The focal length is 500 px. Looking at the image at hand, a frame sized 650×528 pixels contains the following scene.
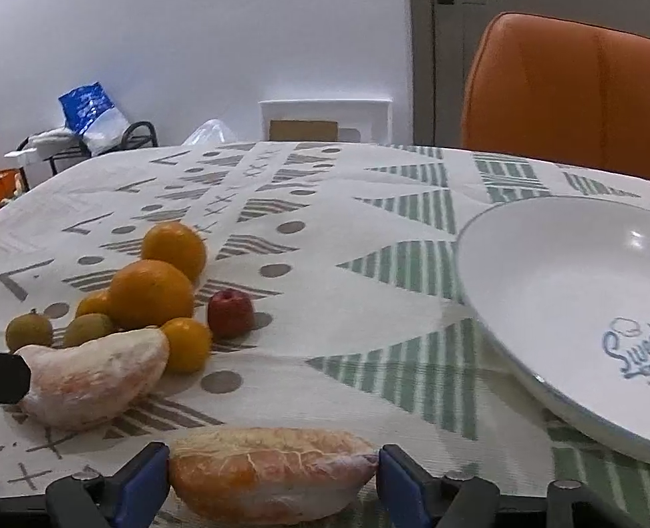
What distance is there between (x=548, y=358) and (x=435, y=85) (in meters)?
1.531

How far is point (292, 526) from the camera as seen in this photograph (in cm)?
14.6

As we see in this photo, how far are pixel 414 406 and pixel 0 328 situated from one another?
0.242m

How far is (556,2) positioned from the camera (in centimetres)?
132.0

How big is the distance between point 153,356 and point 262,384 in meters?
0.047

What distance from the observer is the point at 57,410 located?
177mm

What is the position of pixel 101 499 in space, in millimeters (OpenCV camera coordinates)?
(-45, 47, 86)

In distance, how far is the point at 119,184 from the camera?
459mm

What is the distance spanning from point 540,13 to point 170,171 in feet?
4.674

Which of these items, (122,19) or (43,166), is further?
(43,166)

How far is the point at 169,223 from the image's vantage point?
27.5 cm

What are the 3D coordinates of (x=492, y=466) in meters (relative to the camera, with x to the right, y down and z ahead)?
(0.062, 0.071, 0.163)

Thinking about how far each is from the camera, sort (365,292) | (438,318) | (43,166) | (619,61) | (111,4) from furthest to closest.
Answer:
(43,166)
(111,4)
(619,61)
(365,292)
(438,318)

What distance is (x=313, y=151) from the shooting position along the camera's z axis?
490 mm

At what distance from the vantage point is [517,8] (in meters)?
1.370

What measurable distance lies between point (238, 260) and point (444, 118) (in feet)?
4.862

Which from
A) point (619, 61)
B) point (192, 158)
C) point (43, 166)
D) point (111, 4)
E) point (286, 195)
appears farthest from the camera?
point (43, 166)

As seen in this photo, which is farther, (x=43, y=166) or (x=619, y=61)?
(x=43, y=166)

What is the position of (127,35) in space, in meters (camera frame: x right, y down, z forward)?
(-0.741, -0.925, 1.710)

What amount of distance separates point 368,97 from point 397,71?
0.136 m

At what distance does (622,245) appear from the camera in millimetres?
263

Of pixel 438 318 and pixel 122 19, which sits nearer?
pixel 438 318

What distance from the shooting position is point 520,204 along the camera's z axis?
10.81 inches
